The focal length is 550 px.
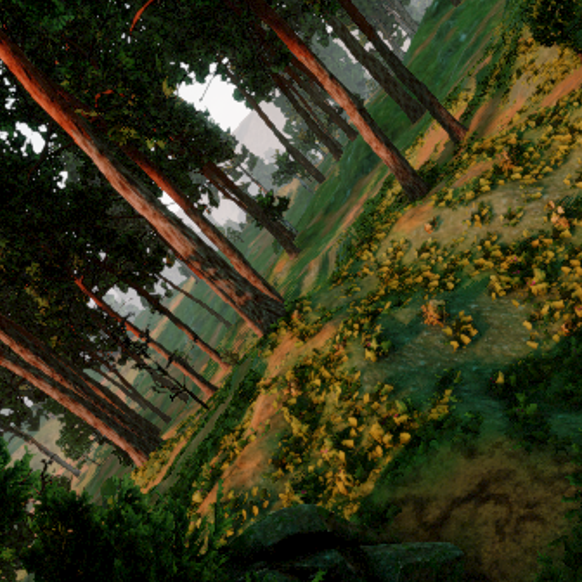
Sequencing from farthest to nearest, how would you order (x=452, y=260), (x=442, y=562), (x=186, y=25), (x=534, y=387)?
(x=186, y=25), (x=452, y=260), (x=534, y=387), (x=442, y=562)

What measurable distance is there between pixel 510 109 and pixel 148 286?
54516 mm

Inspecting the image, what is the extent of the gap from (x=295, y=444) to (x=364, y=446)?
1980mm

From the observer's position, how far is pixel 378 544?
6.73 meters

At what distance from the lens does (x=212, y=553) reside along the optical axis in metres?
4.70

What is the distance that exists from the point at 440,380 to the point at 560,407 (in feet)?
8.16

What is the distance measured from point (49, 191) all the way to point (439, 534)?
34.1 meters

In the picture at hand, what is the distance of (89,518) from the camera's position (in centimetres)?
498

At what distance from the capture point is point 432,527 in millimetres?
8627

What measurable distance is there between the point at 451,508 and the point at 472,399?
2.73 metres

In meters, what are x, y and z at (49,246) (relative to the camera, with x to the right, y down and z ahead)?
(-16.02, -2.86, 39.33)

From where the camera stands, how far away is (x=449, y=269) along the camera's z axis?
14.5 m

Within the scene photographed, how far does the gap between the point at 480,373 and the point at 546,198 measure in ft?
19.2

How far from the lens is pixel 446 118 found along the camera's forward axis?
1020 inches

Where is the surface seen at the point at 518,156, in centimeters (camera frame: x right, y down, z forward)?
(685, -397, 1610)

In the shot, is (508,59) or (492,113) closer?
(492,113)

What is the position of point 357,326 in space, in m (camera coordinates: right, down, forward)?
(1.71, 0.90, 13.55)

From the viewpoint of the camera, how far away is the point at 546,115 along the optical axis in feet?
53.8

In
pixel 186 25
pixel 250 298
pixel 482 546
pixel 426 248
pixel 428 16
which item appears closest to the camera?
pixel 482 546

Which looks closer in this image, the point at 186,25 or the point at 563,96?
the point at 563,96

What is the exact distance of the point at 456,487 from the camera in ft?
29.2

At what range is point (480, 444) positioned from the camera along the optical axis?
9297mm

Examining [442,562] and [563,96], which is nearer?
[442,562]
